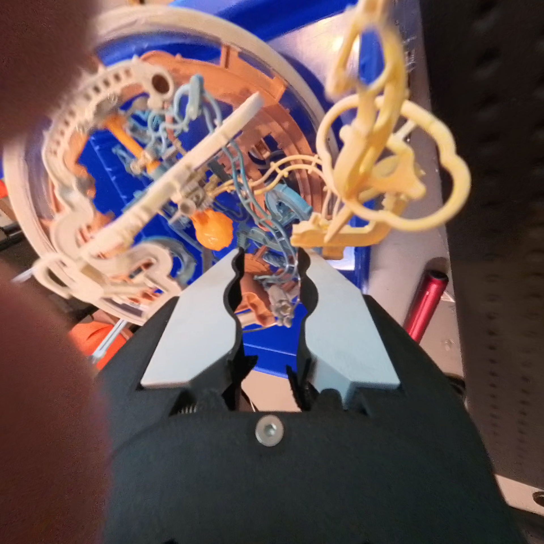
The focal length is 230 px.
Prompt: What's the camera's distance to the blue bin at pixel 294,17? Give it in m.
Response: 0.143 m.

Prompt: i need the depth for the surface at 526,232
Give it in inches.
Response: 6.3 in.

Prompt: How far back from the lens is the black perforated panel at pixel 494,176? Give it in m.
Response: 0.151 m.

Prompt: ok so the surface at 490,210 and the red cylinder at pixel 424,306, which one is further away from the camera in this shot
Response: The red cylinder at pixel 424,306.

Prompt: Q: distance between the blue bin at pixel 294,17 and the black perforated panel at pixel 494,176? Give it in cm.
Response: 16.4 cm.

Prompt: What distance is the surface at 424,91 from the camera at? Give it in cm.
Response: 15.3 cm.

